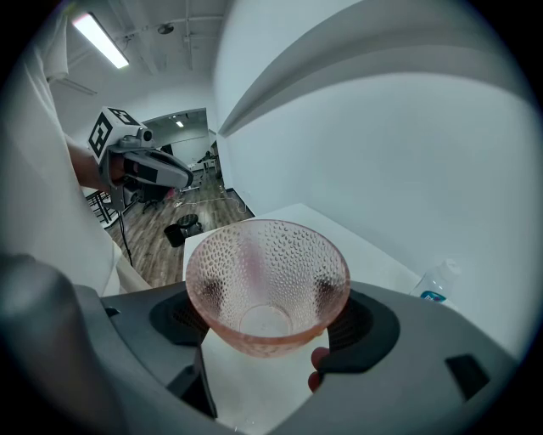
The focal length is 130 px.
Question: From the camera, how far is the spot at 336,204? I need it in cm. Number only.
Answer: 55

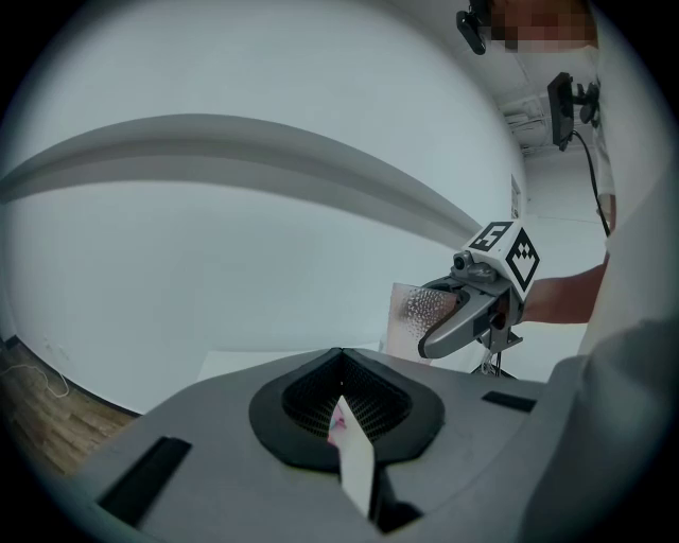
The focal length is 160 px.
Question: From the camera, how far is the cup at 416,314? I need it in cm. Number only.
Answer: 15

